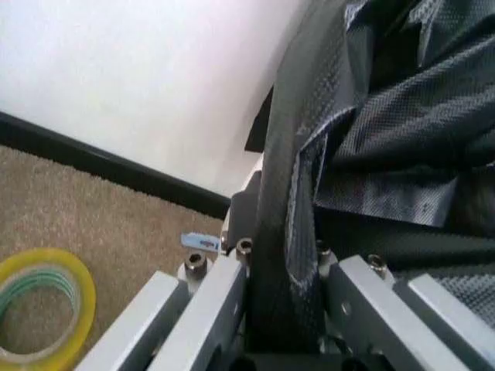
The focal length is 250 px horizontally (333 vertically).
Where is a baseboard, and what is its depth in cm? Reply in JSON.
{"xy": [23, 135], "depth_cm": 37.8}
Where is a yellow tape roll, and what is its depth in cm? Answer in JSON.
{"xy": [29, 268], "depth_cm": 30.7}
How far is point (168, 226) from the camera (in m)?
0.482
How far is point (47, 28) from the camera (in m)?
0.293
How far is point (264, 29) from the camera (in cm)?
31.9
